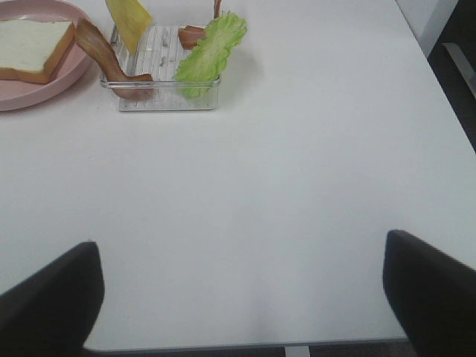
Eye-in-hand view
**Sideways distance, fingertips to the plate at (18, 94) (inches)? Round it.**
10 left

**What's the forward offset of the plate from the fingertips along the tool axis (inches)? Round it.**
14

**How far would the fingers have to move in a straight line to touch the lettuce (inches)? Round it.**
14

